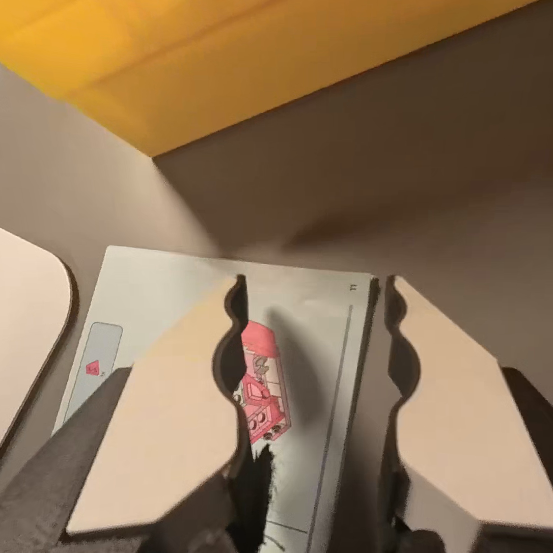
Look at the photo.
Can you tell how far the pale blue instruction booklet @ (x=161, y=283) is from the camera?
around 18.7 cm

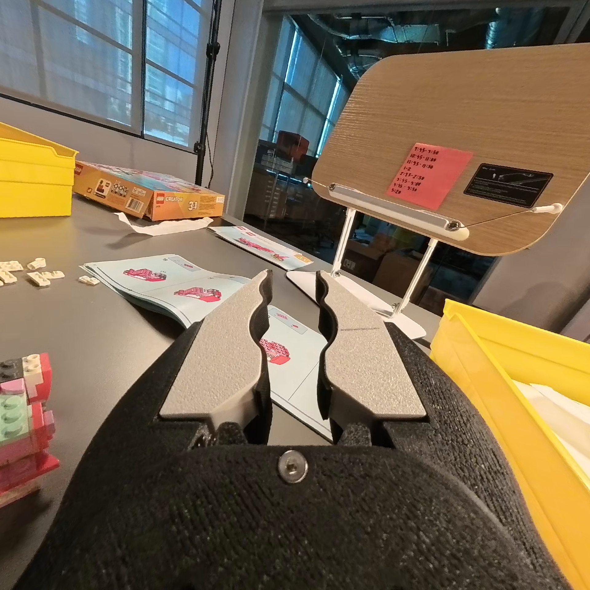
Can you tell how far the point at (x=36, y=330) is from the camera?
around 19.6 cm

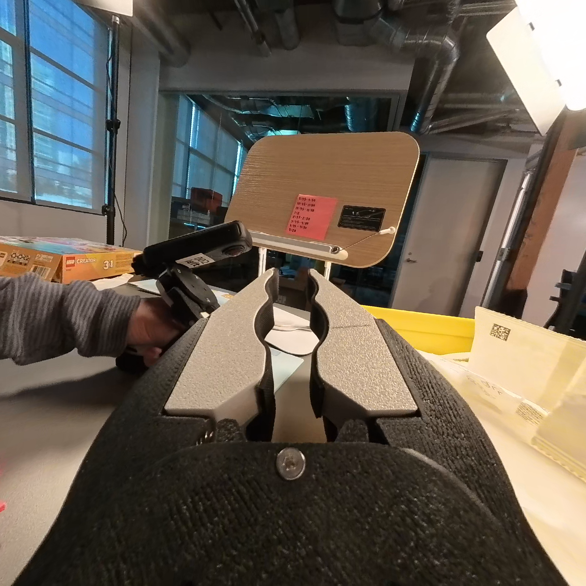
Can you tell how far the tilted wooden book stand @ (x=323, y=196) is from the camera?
around 43.9 cm

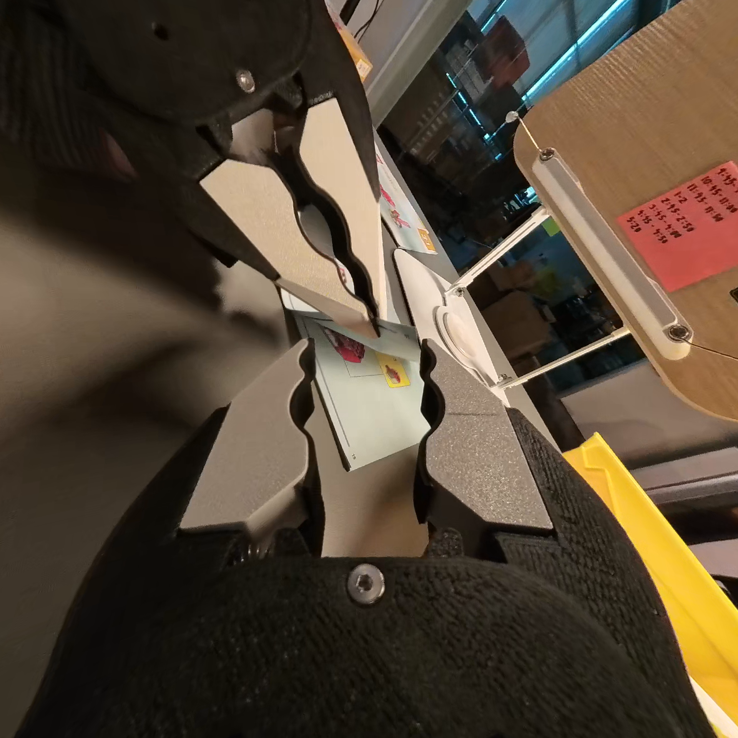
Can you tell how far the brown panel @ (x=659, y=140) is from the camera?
around 26.1 cm

